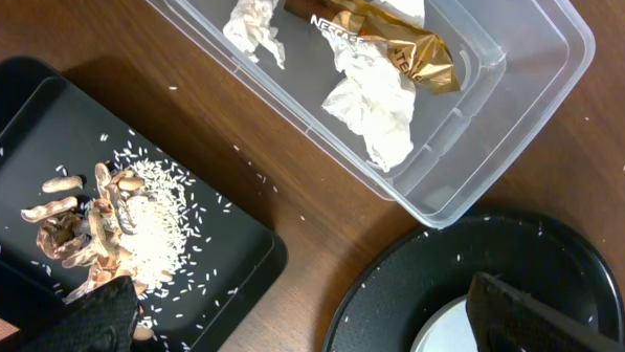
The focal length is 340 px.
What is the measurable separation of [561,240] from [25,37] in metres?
0.567

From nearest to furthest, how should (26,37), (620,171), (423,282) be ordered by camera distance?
(26,37), (423,282), (620,171)

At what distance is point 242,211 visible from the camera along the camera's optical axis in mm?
326

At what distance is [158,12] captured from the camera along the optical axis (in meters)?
0.292

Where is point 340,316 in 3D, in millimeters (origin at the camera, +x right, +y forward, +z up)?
(29, 354, -146)

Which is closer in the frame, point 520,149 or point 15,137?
point 520,149

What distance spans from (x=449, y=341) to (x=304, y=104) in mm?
303

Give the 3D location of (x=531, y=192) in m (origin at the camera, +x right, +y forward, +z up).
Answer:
(0.244, 0.381, -0.018)

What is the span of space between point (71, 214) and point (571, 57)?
0.431 m

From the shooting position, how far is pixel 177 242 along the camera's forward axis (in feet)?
1.048

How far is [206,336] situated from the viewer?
33.6 cm

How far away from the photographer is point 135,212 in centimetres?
30.5

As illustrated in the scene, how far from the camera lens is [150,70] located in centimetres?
29.8

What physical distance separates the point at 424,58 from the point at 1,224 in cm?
39.7

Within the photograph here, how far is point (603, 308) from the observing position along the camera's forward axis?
40.5 cm

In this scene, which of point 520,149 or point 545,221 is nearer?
point 520,149

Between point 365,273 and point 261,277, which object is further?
point 365,273

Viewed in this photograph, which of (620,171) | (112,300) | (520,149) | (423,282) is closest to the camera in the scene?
(112,300)

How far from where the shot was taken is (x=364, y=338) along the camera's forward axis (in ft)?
1.202

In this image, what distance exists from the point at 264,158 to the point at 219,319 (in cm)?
16.6

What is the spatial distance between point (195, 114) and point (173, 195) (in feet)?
0.253

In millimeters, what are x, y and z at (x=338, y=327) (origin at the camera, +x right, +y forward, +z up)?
(28, 359, -159)

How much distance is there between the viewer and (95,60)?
0.949 feet
